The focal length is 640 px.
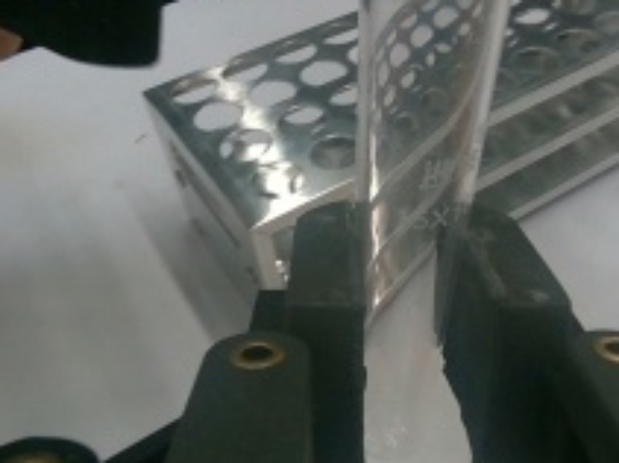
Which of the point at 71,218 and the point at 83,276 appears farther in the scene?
the point at 71,218

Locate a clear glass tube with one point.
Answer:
(432,74)

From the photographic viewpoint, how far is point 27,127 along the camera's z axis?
39.6cm

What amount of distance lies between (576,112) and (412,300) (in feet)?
0.708

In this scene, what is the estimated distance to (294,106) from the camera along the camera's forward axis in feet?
0.808

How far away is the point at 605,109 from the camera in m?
0.271

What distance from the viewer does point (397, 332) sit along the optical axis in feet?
0.297

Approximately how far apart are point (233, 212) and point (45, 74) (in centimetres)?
28.9

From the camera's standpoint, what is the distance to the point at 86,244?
31.6 cm

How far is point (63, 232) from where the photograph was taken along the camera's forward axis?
0.324m

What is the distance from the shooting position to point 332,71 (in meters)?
0.259

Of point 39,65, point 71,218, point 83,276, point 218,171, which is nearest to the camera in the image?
point 218,171

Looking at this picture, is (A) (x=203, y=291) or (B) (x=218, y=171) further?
(A) (x=203, y=291)

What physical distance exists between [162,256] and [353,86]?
0.121 metres

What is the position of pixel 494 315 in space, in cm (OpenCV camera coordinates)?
(2.3, 1.0, 7.6)

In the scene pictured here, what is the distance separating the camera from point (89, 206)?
336 mm

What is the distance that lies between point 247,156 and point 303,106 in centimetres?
3.3

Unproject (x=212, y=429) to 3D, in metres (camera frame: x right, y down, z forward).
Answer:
(-0.009, 0.019, 0.061)
